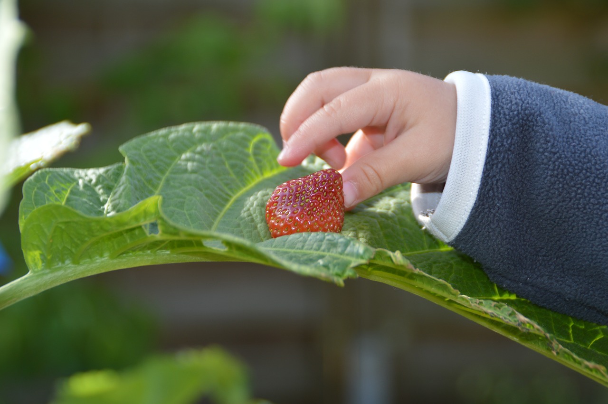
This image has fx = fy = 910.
Input: How long is it, the white ribbed cuff at column 462, row 163?
Output: 72 mm
Input: Straight-line distance, the white ribbed cuff at column 462, row 163 to the red strawberry at column 307, row 204?
Output: 68 mm
Input: Give me the longest visible dimension of the red strawberry at column 307, row 204.
Output: 34 mm
